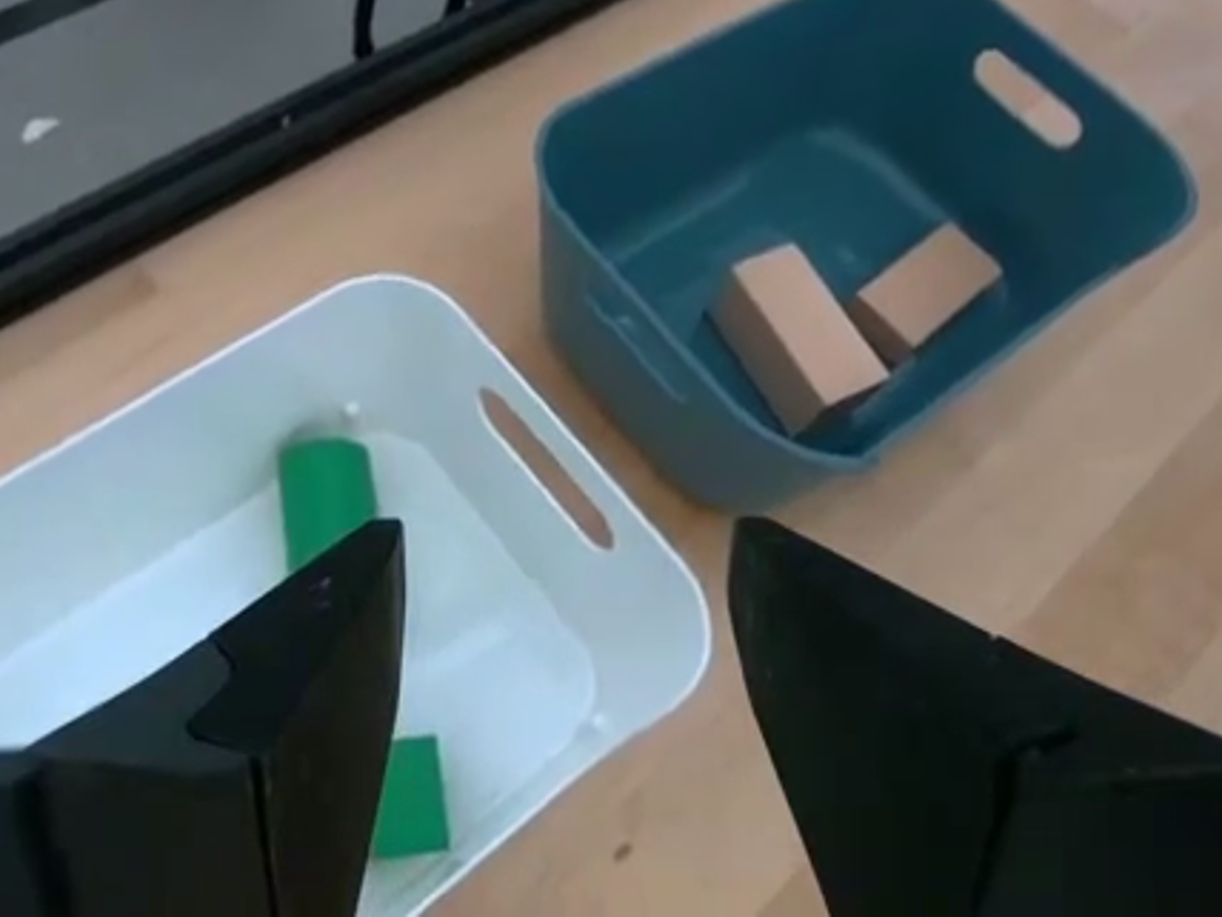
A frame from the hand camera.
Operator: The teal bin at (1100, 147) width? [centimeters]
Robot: 21.1 cm
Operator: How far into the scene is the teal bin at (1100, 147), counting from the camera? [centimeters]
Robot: Maybe 32.9 cm.
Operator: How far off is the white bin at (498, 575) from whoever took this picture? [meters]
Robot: I'd estimate 0.305 m.
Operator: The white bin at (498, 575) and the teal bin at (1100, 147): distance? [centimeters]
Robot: ~26.5 cm
